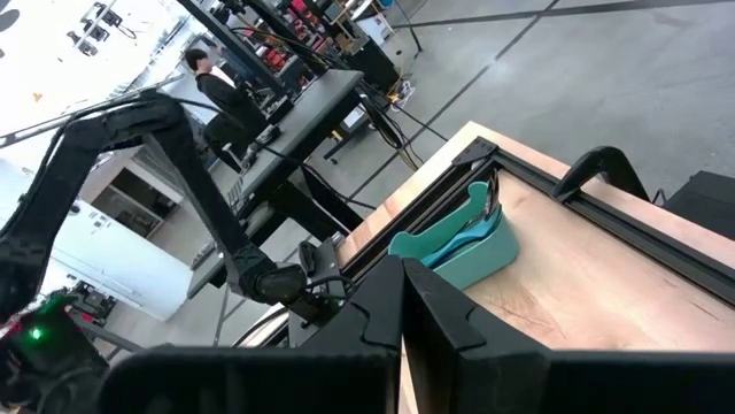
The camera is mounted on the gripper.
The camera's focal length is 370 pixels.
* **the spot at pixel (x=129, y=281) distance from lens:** 11.7 feet.
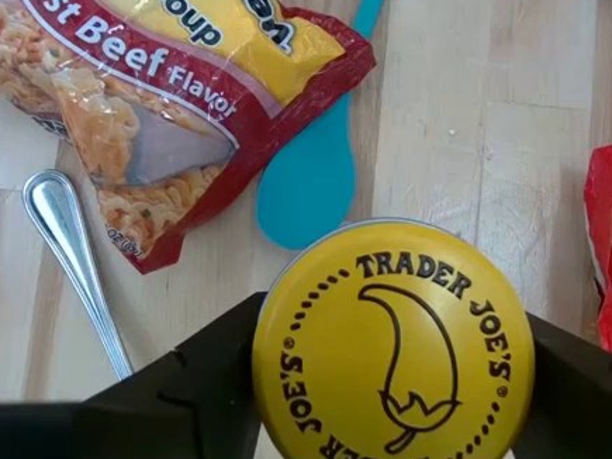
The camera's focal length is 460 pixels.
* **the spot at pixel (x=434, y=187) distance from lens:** 0.6 feet.
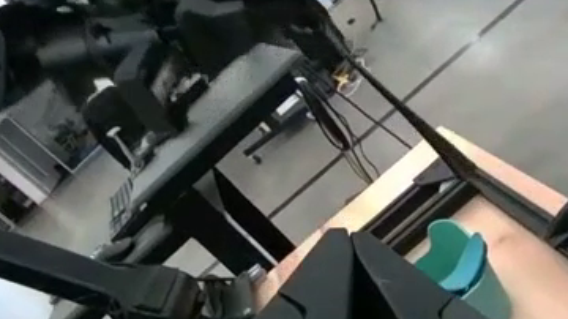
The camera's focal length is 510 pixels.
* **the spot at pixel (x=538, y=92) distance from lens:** 7.1 feet.
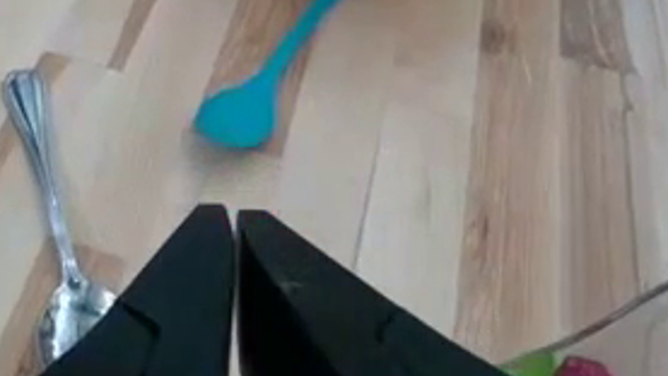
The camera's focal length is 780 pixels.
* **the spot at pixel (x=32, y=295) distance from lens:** 1.0 feet.
